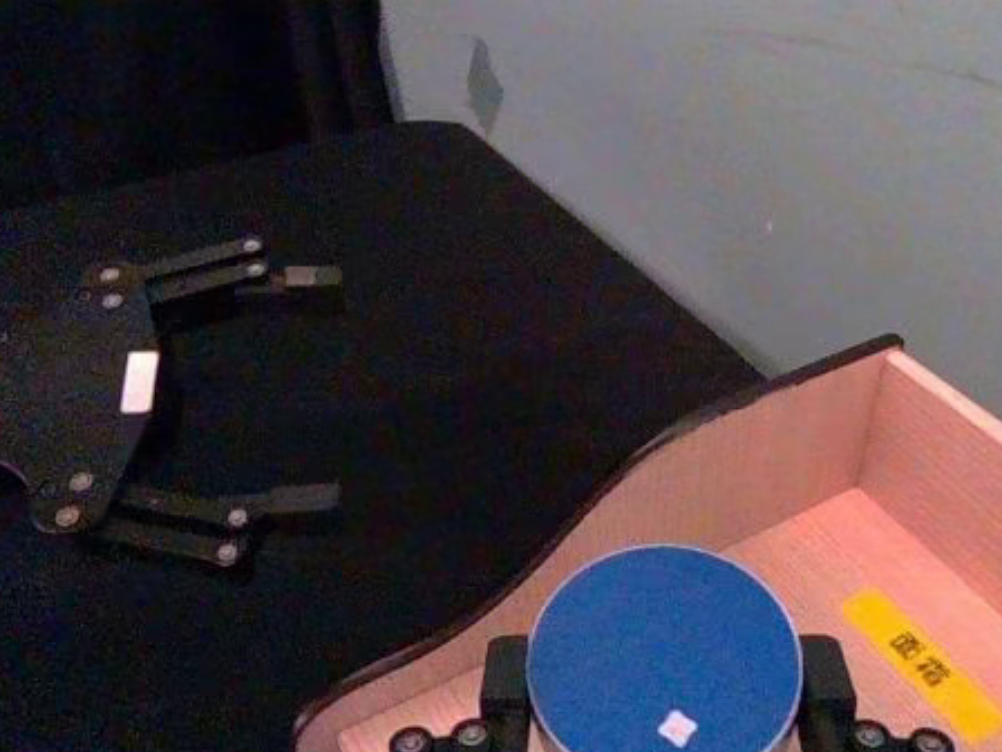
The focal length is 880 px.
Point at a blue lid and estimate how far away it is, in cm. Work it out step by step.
Location: (665, 659)
Opposite edges: (528, 666), (799, 666)
Size in the image = 799 - 528 = 271 px
Actual size ≈ 4.6 cm
Depth = focal length * actual size / size in the image = 880 * 4.6 / 271 = 14.9 cm
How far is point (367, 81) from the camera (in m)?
0.846
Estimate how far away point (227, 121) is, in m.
0.807
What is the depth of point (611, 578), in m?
0.159
